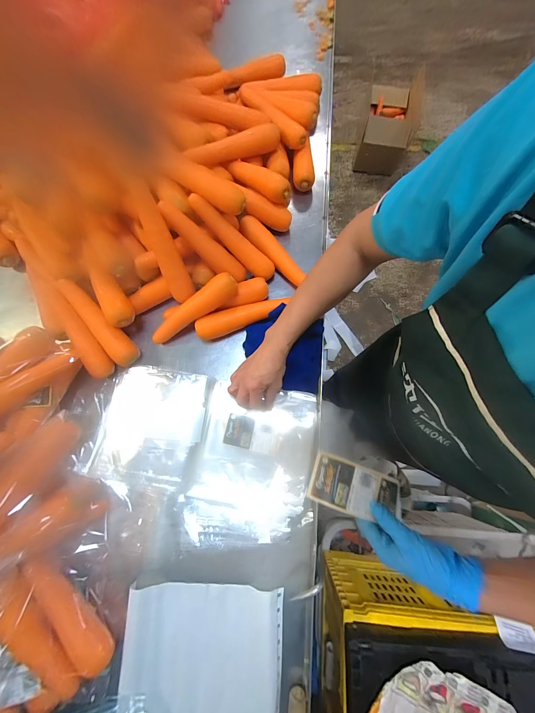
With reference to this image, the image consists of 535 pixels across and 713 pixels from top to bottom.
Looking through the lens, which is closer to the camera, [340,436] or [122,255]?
[122,255]

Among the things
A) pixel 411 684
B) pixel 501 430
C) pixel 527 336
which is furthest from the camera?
pixel 411 684

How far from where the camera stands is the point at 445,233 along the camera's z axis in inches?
9.37

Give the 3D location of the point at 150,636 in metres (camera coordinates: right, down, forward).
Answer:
(-0.189, 0.455, 0.421)

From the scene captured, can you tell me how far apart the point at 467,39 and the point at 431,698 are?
303.7 centimetres

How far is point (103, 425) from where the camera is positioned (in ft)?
1.600

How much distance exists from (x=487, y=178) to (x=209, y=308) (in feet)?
1.332

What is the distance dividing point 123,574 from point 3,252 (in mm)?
679

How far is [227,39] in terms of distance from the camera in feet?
2.580

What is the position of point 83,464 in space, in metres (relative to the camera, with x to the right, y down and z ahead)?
(-0.315, 0.186, 0.444)

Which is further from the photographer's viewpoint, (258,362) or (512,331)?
(258,362)

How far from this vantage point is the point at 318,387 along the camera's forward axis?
485 mm

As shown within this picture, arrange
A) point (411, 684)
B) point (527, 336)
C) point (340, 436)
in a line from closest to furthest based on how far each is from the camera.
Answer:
1. point (527, 336)
2. point (411, 684)
3. point (340, 436)

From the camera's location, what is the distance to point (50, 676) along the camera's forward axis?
36.8 cm

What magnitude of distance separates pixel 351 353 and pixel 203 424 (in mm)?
1018

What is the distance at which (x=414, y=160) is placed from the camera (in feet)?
4.986

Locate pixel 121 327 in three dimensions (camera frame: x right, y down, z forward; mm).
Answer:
(-277, -56, 492)

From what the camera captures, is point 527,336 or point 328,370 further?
point 328,370

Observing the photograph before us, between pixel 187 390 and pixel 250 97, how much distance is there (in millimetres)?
670

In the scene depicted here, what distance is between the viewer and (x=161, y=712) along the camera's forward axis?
15.69 inches

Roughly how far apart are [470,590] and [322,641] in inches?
21.35

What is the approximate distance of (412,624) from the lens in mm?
455

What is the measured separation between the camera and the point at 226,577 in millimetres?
442
